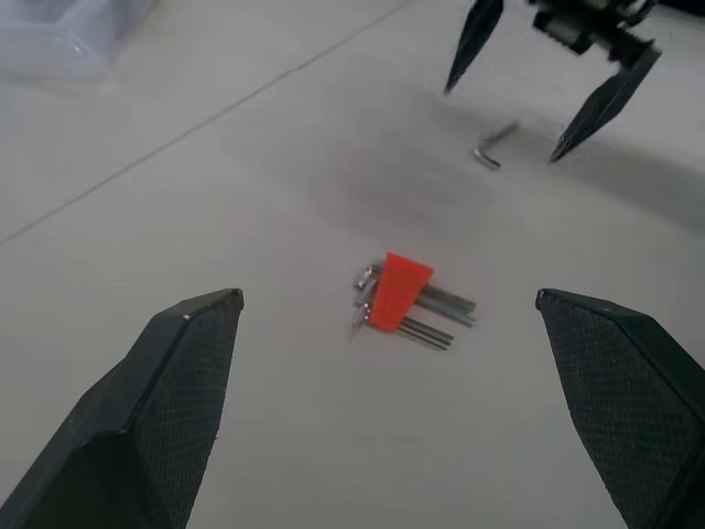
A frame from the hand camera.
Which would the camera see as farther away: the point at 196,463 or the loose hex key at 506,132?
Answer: the loose hex key at 506,132
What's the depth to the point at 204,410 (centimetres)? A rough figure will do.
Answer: 8 centimetres
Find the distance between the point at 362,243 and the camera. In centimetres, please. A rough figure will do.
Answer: 27 centimetres
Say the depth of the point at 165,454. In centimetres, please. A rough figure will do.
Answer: 6 centimetres
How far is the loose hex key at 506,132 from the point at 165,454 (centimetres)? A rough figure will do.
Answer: 36 centimetres
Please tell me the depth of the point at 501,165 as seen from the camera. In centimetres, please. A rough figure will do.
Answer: 33 centimetres
